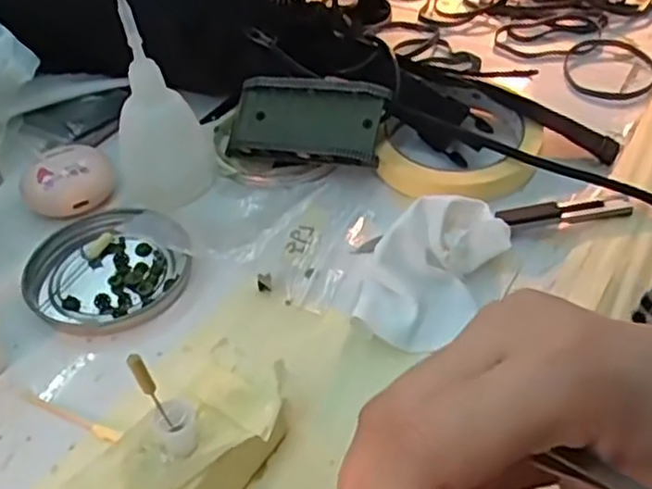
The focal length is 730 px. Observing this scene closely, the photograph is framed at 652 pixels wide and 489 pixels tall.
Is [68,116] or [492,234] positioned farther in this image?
[68,116]

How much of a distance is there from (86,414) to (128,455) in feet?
0.197

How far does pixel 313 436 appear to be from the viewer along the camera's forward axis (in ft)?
0.965

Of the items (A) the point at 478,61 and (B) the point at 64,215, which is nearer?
(B) the point at 64,215

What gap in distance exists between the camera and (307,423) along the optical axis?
298 millimetres

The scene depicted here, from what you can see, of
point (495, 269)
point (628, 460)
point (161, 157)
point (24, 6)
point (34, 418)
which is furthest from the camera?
point (24, 6)

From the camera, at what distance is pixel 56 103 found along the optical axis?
46.7 cm

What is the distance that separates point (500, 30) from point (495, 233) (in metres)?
0.242

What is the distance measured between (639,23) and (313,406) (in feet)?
1.275

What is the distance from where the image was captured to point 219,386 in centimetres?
27.4

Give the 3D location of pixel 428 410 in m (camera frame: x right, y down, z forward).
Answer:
(0.023, 0.038, 0.164)

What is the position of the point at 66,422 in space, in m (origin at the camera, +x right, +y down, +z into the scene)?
(-0.107, 0.074, 0.306)

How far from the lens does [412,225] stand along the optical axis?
340 millimetres

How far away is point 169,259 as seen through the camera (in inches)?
14.66

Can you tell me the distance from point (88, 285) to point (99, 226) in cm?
3.8

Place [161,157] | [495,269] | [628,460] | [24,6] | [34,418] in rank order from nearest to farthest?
1. [628,460]
2. [34,418]
3. [495,269]
4. [161,157]
5. [24,6]

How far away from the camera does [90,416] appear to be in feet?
1.007

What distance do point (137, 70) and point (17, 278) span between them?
0.117 metres

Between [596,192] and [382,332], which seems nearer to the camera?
[382,332]

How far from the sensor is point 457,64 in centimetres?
48.4

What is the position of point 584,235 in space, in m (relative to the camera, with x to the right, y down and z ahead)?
(0.130, -0.004, 0.358)

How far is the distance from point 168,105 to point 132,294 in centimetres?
9.9

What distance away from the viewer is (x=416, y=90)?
405 millimetres
